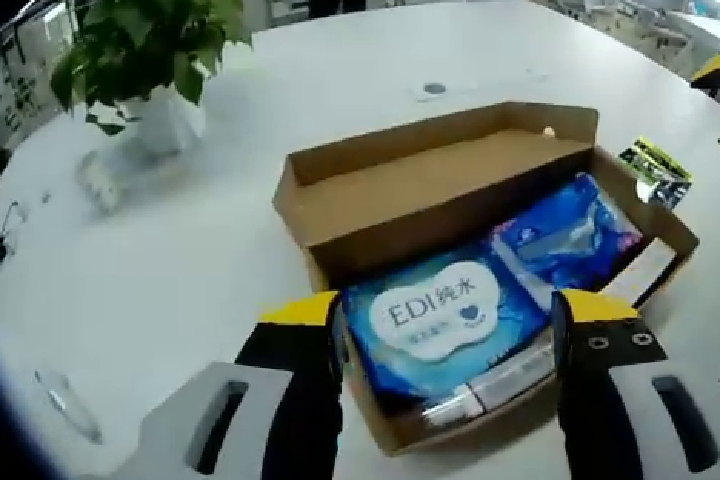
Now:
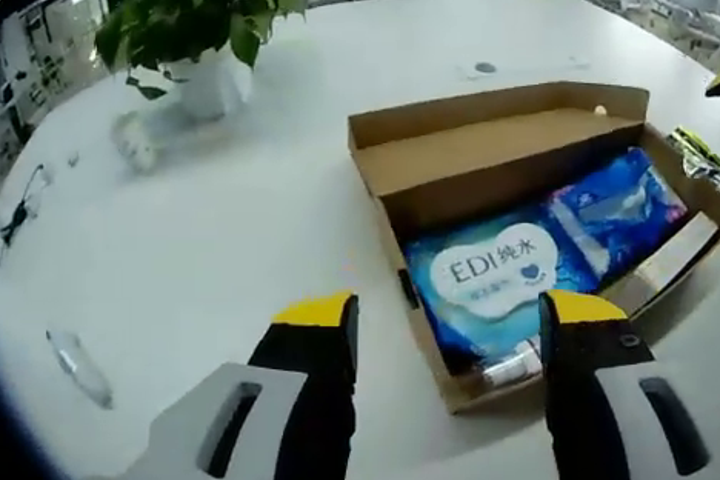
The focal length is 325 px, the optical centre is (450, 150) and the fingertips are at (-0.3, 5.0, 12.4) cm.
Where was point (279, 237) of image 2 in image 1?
[231, 278]
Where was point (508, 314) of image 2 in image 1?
[448, 356]
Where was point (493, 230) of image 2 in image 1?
[432, 269]
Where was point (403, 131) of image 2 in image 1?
[346, 165]
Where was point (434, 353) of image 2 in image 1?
[368, 399]
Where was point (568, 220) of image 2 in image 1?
[509, 258]
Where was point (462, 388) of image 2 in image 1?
[396, 432]
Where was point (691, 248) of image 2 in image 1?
[647, 276]
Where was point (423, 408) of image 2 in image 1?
[358, 452]
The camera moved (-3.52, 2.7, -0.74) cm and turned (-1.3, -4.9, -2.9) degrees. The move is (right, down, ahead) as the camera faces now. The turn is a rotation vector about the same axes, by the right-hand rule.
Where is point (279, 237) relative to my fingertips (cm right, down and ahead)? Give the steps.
Match in image 1: (231, 278)
Lens distortion: too large to triangulate
Depth ≈ 29.1 cm
Right of the camera ≈ -17.6 cm
Down from the camera ≈ 8.9 cm
Offset = (right, down, depth) − fingertips = (-17.6, 8.9, 29.1) − (-0.3, 5.0, 12.4) = (-17.3, 3.9, 16.7) cm
Would the fingertips close on that exact spot? no
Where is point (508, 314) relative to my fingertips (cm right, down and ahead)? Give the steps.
Match in image 1: (448, 356)
Lens distortion: too large to triangulate
Depth ≈ 22.1 cm
Right of the camera ≈ 4.4 cm
Down from the camera ≈ 12.4 cm
Offset = (right, down, depth) − fingertips = (4.4, 12.4, 22.1) − (-0.3, 5.0, 12.4) = (4.7, 7.4, 9.7) cm
Would the fingertips close on that exact spot? no
